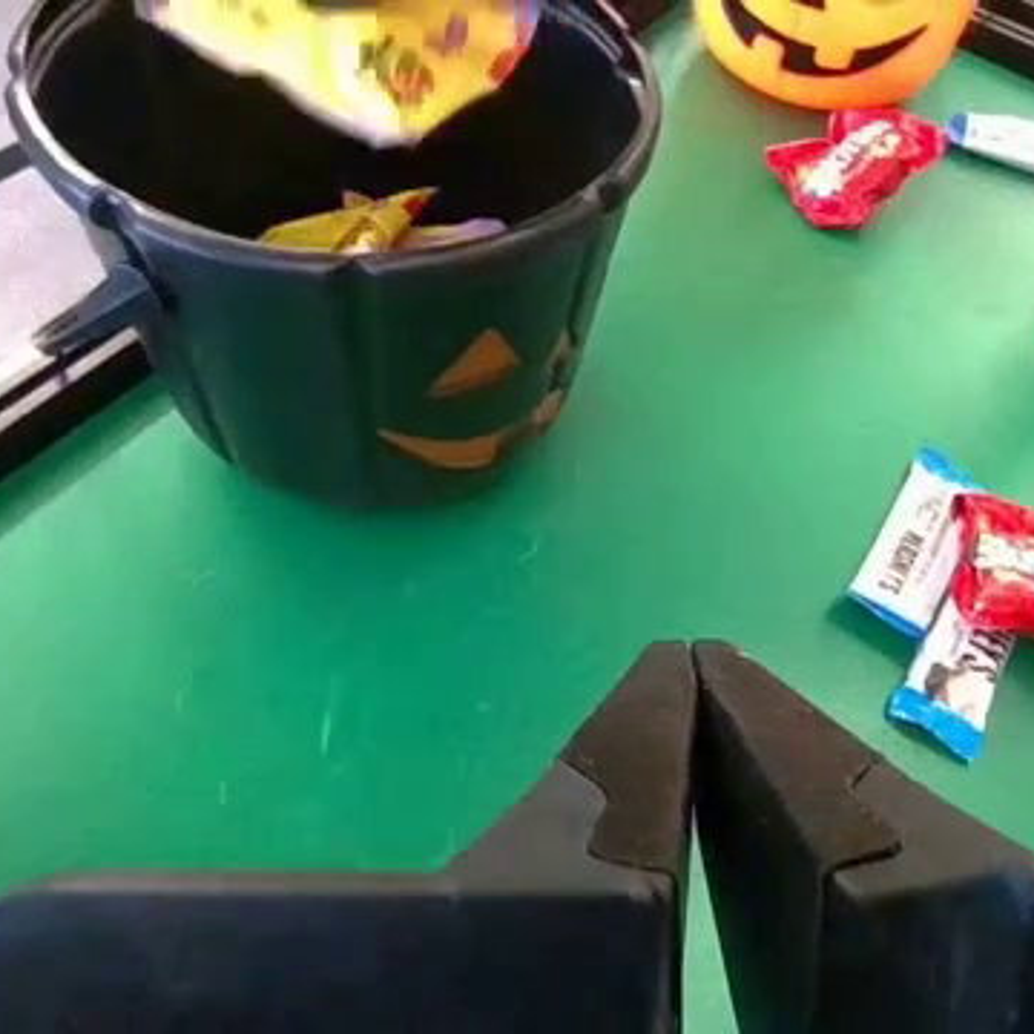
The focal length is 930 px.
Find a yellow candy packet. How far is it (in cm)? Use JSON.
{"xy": [380, 61], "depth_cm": 21.9}
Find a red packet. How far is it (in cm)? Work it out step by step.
Position in the image: (845, 170)
Edge pixels: (794, 200), (920, 119)
Span in pixels = √((920 - 794)² + (200 - 119)²) = 150 px
Actual span ≈ 7.4 cm
Depth = focal length × actual span / span in pixels = 930 × 7.4 / 150 = 45.9 cm
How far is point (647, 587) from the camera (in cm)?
33.4
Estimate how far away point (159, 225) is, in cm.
21.0
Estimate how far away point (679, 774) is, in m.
0.07
